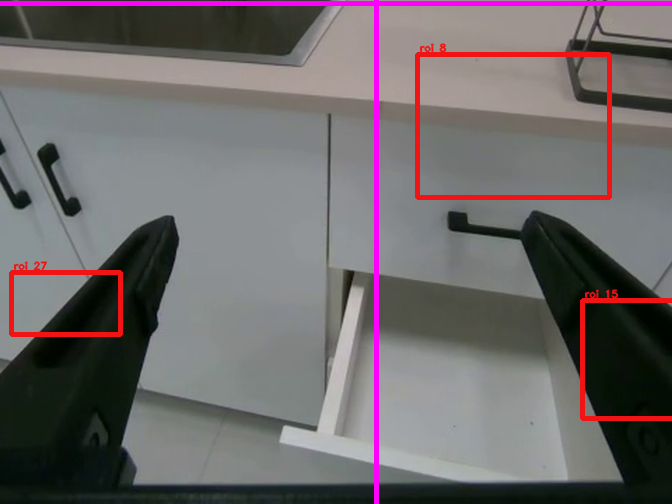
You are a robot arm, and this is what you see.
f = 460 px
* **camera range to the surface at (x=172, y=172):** 54.6 cm.
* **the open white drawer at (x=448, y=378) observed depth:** 68.7 cm.
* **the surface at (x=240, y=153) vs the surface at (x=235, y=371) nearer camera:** The surface at (x=240, y=153).
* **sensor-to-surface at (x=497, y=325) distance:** 75.9 cm.
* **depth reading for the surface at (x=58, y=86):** 47.9 cm.
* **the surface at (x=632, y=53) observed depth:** 53.1 cm.
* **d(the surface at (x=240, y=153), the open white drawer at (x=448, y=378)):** 44.2 cm.
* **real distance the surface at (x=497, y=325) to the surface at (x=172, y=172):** 55.0 cm.
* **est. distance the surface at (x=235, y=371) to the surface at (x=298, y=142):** 46.9 cm.
